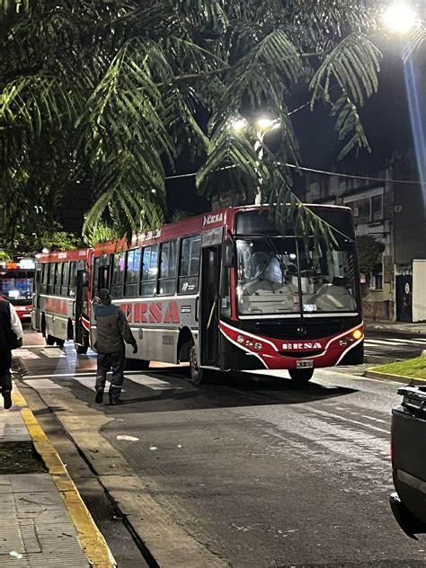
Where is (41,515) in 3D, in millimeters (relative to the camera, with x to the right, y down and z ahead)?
(-1309, 1769, 6863)

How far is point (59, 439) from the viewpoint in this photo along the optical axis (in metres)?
11.6

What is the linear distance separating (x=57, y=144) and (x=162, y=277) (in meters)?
12.4

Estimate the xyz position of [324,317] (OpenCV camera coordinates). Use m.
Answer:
(1.98, 0.60, 15.85)

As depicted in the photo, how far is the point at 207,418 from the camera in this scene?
43.0 ft

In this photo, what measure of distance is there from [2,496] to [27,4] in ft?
12.9

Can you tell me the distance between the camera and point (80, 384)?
59.9 feet

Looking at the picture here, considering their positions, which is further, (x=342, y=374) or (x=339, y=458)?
(x=342, y=374)

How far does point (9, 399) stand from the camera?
38.5 feet

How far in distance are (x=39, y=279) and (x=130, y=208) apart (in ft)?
92.9

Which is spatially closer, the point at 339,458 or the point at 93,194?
the point at 93,194

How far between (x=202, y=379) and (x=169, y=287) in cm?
207

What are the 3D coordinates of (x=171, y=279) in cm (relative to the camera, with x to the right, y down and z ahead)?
(-86, -10, 1842)

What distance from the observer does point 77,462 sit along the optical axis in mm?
10047

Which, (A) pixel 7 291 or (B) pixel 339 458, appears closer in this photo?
(B) pixel 339 458

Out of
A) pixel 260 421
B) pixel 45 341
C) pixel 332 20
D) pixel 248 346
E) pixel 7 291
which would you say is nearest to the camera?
pixel 332 20

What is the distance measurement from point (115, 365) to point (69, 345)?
17583 mm

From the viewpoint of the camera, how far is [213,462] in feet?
32.0

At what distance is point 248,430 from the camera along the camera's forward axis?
39.2 ft

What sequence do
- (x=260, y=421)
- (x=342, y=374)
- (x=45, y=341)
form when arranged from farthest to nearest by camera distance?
(x=45, y=341), (x=342, y=374), (x=260, y=421)

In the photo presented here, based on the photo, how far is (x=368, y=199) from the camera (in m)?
51.4

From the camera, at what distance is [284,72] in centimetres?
634

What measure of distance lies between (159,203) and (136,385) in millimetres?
12623
